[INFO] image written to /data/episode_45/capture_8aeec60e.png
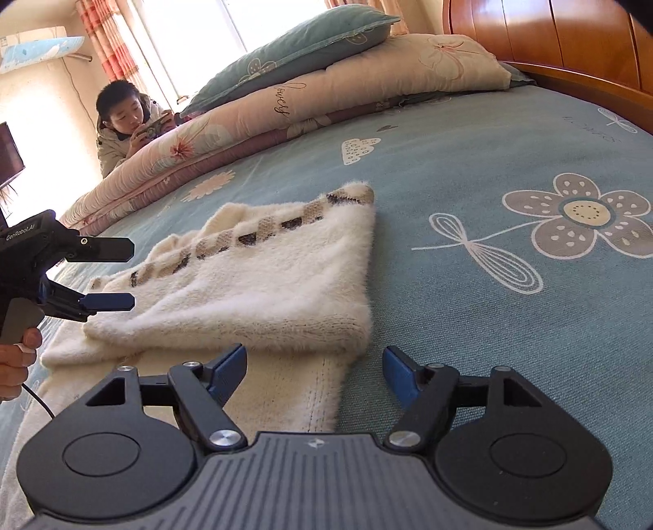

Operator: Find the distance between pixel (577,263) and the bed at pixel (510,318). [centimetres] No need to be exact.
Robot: 7
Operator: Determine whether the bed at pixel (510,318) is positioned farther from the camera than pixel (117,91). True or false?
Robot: False.
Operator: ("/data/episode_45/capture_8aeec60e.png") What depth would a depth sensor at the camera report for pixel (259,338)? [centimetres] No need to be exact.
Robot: 18
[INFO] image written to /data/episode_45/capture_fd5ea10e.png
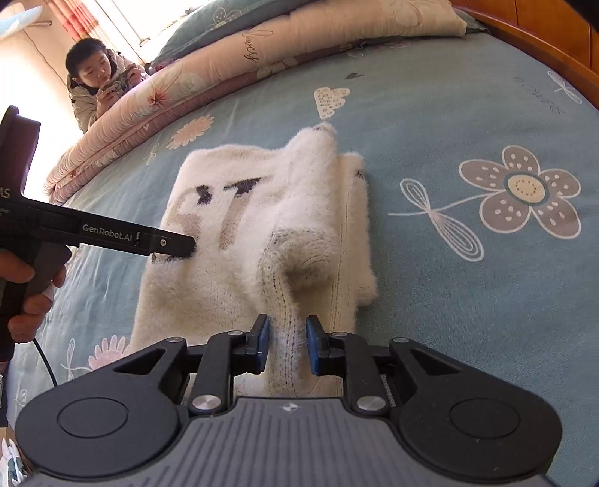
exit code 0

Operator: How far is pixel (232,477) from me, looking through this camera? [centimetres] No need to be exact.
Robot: 4
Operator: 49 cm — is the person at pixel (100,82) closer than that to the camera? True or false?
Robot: False.
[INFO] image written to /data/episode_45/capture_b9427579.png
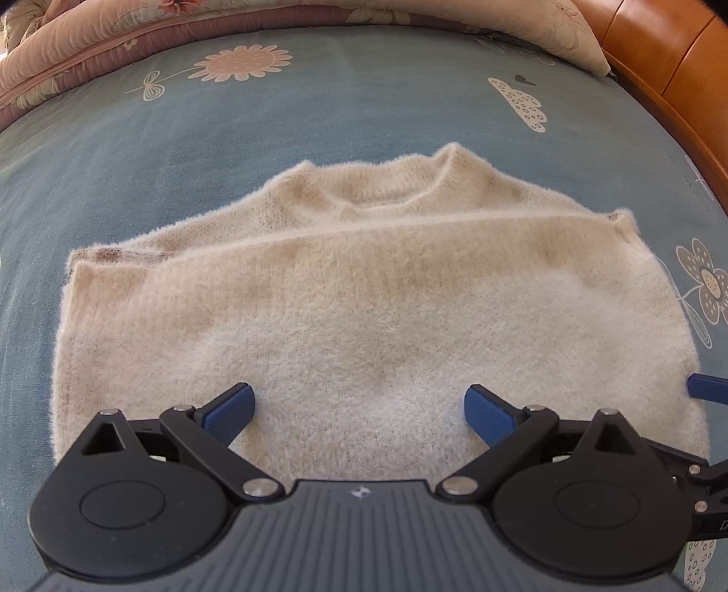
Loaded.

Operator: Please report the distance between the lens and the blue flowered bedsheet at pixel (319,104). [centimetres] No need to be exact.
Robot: 31
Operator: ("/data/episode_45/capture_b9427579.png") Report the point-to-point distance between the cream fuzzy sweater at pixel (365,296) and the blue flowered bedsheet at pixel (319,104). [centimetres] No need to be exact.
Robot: 25
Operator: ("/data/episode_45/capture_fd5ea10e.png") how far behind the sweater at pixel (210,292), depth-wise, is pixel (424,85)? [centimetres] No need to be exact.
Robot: 19
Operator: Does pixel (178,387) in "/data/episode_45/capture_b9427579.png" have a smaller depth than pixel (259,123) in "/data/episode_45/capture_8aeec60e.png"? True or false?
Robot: True.
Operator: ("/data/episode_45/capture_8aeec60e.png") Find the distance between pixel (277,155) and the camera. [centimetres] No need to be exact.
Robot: 63
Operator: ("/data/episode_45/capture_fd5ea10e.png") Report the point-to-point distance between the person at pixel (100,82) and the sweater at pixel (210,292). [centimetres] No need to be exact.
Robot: 124
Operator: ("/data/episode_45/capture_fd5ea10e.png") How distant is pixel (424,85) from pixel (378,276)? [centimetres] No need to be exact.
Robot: 37
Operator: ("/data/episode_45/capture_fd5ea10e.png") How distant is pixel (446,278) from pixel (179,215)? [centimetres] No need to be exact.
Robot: 23
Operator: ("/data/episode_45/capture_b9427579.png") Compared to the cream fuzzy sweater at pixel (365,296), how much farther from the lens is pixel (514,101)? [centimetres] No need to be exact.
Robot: 18
